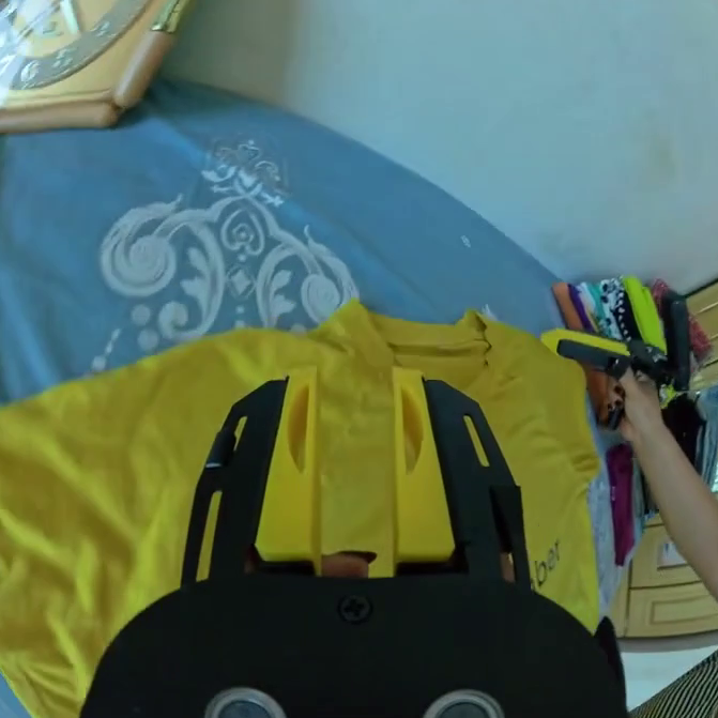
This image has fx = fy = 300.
What's the distance to point [334, 487] from the camera position?
A: 17.2 centimetres B: 33.0 centimetres C: 63.1 centimetres
B
How far back from the lens is point [553, 574]?
A: 111.5 centimetres B: 52.1 centimetres C: 11.4 centimetres D: 24.4 centimetres
B
Determine whether point [117, 300] is positioned at a distance of less than 12 centimetres from the camera.
A: Yes B: No
B
What's the distance from my viewpoint to point [386, 285]?
A: 23.9 centimetres B: 50.7 centimetres C: 34.8 centimetres
B
Point [451, 311] closer than 34 centimetres to the lens?
A: No B: Yes
A
What depth would a depth sensor at the camera report for point [382, 518]?
A: 17.4 centimetres B: 34.7 centimetres
B
Is point [365, 255] less than 30 centimetres from the camera?
A: No B: Yes
A
